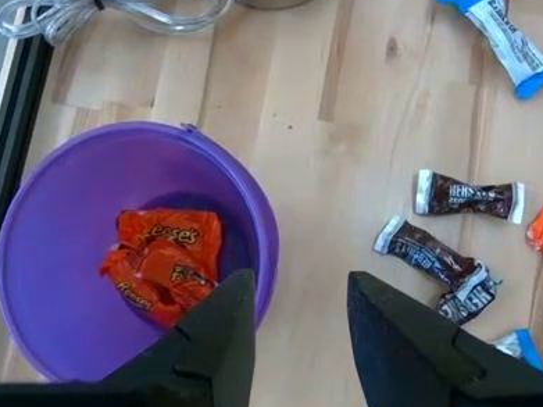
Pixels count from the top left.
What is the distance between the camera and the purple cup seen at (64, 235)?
Approximately 28.0 centimeters.
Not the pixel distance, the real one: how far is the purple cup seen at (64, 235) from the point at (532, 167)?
Just about 33.3 centimeters.
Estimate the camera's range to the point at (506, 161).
About 33.9 centimeters.
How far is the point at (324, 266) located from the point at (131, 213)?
Best guess: 14.9 centimeters.
